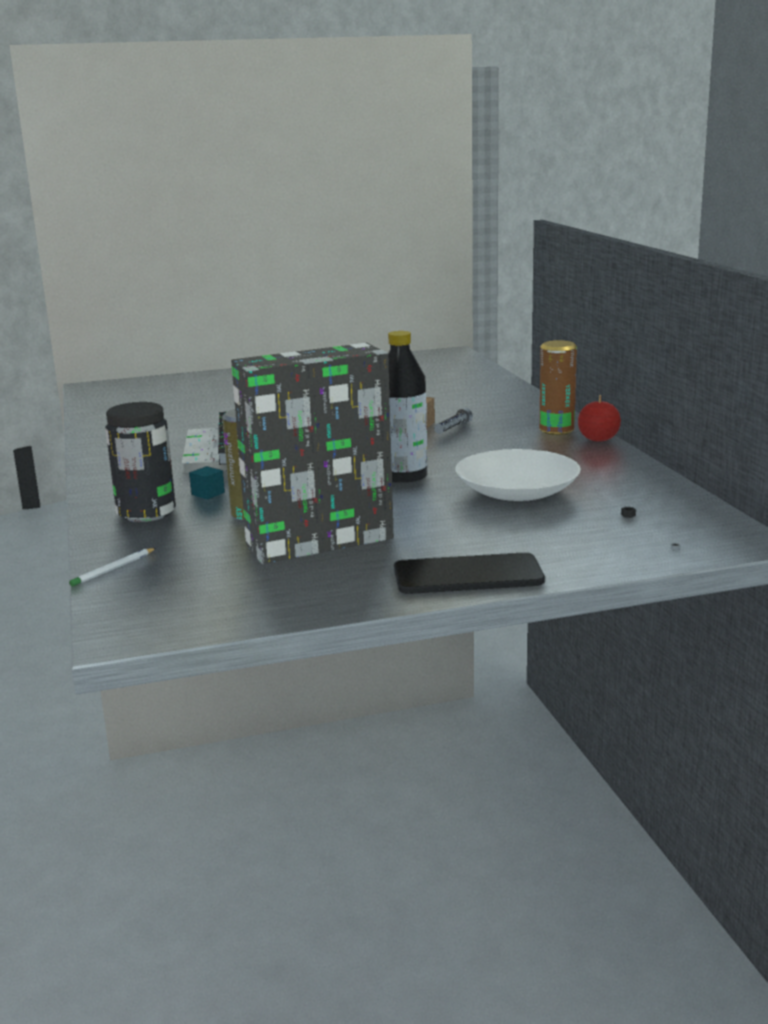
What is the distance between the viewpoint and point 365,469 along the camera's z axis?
1.269m

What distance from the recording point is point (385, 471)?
1.280m

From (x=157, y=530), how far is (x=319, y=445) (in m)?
0.260

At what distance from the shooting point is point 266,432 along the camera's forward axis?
1.206m

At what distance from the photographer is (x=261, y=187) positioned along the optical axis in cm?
204.7

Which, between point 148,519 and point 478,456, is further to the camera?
point 478,456

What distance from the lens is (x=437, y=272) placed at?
7.190ft

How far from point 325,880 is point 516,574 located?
101.9 cm

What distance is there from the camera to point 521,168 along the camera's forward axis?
15.293 ft

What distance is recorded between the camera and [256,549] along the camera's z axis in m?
1.266

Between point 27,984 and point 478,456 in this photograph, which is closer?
point 478,456

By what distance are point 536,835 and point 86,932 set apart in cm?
81.9

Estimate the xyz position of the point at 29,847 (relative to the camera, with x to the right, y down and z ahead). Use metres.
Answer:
(-0.667, 0.631, 2.096)

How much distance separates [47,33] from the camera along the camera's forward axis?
3431 millimetres

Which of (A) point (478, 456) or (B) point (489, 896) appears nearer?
(A) point (478, 456)

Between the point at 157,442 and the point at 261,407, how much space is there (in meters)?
0.224

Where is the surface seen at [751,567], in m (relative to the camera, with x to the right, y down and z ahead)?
(0.401, 0.061, 1.216)
